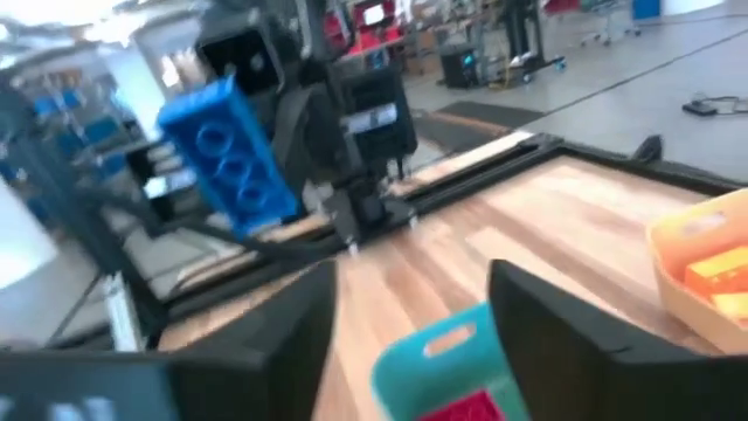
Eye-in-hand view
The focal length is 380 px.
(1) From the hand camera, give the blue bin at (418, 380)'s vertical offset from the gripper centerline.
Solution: 18.0 cm down
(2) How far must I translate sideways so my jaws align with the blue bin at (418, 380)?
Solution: 2.2 cm to the right
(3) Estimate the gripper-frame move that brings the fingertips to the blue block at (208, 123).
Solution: 7.4 cm to the left, 3.7 cm up and 4.7 cm forward
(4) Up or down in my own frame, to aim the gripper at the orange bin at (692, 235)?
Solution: Down
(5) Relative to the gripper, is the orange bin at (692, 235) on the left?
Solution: No
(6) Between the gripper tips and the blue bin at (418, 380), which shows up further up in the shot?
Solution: The gripper tips
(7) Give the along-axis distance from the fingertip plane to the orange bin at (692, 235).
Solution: 21.5 cm
